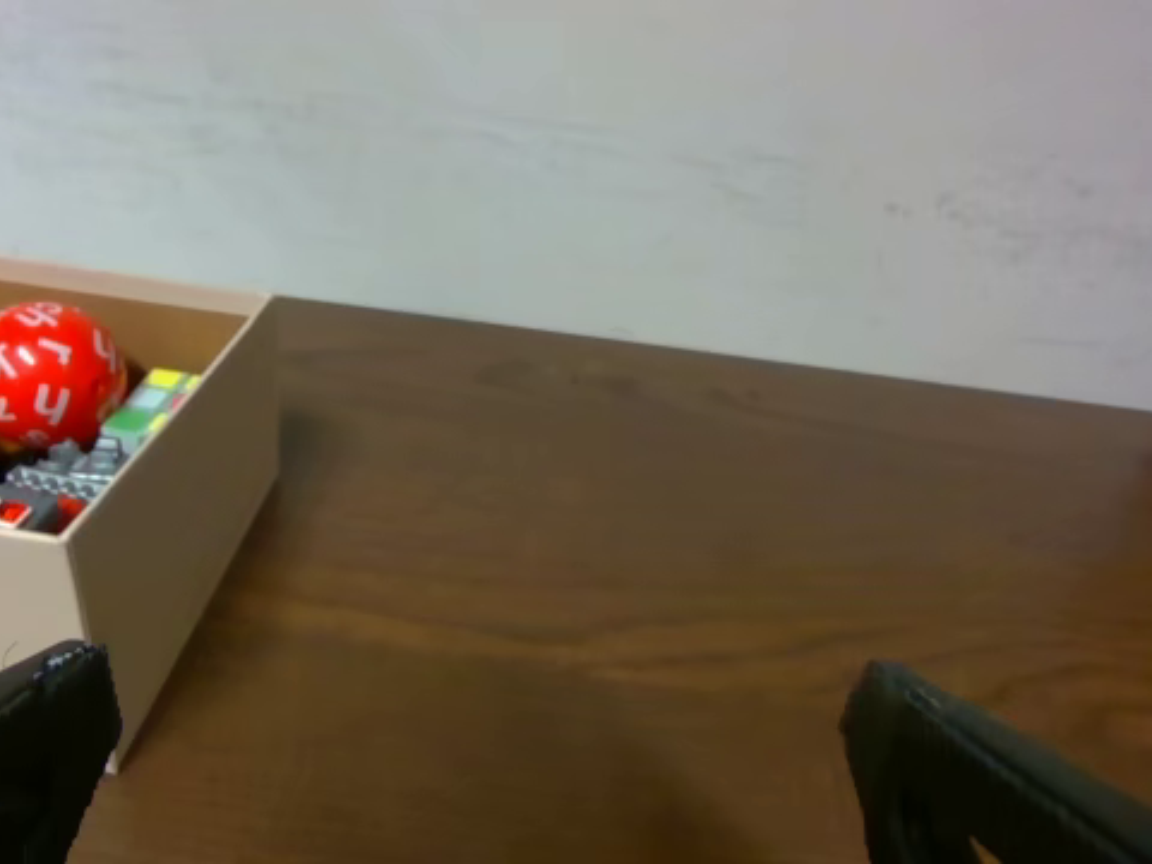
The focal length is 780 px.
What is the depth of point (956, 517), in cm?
45.8
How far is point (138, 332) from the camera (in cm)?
37.2
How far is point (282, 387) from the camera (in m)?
0.497
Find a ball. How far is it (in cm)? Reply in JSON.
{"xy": [44, 370], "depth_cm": 31.3}
